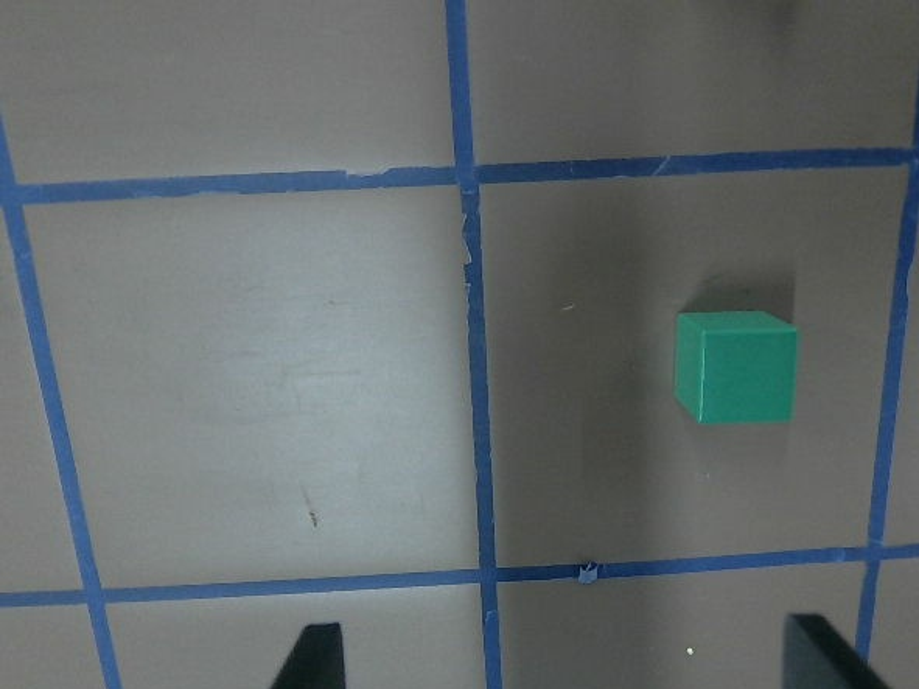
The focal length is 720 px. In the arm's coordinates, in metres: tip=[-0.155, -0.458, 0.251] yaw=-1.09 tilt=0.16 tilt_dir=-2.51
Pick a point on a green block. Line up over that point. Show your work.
Green block: pixel (736, 366)
Going straight down, the gripper lands at: (511, 356)
Offset right in the image: about 0.114 m
Offset up in the image: about 0.003 m
Image right, in the arm's axes = (cos(yaw), sin(yaw)) = (cos(-1.09), sin(-1.09)) = (0.462, -0.887)
Image up, in the arm's axes = (-sin(yaw), cos(yaw)) = (0.887, 0.462)
Move = offset right * image right + offset up * image up = 0.114 * (0.462, -0.887) + 0.003 * (0.887, 0.462) = (0.055, -0.100) m
Goal = tip + move = (-0.155, -0.458) + (0.055, -0.100) = (-0.100, -0.558) m
Distance to move = sqrt(0.055^2 + (-0.100)^2) = 0.114 m
Lined up before moving (within 0.02 m)? 0.114 >= 0.02, so no
